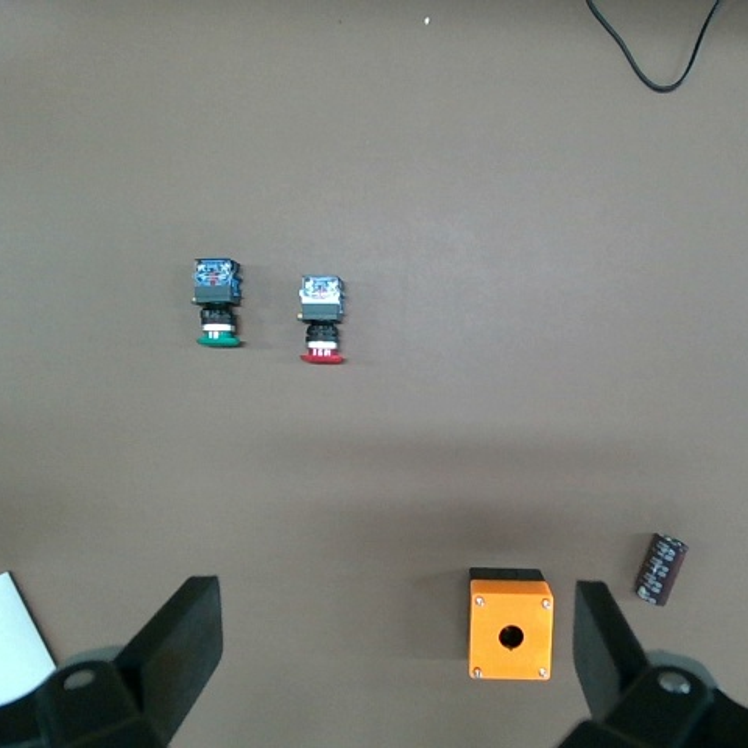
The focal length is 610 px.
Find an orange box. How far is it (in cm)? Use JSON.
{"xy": [510, 599], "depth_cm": 53.9}
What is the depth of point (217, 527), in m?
0.586
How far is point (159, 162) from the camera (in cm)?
56.4
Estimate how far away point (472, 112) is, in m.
0.564
